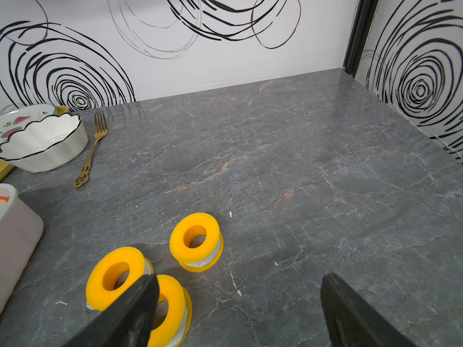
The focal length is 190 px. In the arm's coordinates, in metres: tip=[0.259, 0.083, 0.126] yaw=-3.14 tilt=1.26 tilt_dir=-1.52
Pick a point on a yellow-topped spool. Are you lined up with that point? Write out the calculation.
Yellow-topped spool: at (197, 259)
Where the gripper would land, going straight down: (260, 331)
Gap right in the image ≈ -0.060 m
Gap up in the image ≈ 0.052 m
Image right, in the arm's axes = (cos(yaw), sin(yaw)) = (cos(-3.14), sin(-3.14)) = (-1.000, -0.002)
Image up, in the arm's axes = (-sin(yaw), cos(yaw)) = (0.002, -1.000)
Move = gap right × image right + gap up × image up = -0.060 × (-1.000, -0.002) + 0.052 × (0.002, -1.000) = (0.060, -0.052) m
Goal = tip + move = (0.259, 0.083) + (0.060, -0.052) = (0.319, 0.031) m
Length of the move = √(0.060² + (-0.052)²) = 0.079 m
Lined up (within 0.02 m)? 0.079 ≥ 0.02, so no
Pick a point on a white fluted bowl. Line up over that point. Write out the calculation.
White fluted bowl: at (54, 151)
Where the gripper would land, going straight down: (260, 331)
Gap right in the image ≈ -0.347 m
Gap up in the image ≈ 0.239 m
Image right, in the arm's axes = (cos(yaw), sin(yaw)) = (cos(-3.14), sin(-3.14)) = (-1.000, -0.002)
Image up, in the arm's axes = (-sin(yaw), cos(yaw)) = (0.002, -1.000)
Move = gap right × image right + gap up × image up = -0.347 × (-1.000, -0.002) + 0.239 × (0.002, -1.000) = (0.347, -0.238) m
Goal = tip + move = (0.259, 0.083) + (0.347, -0.238) = (0.606, -0.155) m
Length of the move = √(0.347² + (-0.238)²) = 0.421 m
Lined up to begin with (within 0.02 m)? 0.421 ≥ 0.02, so no
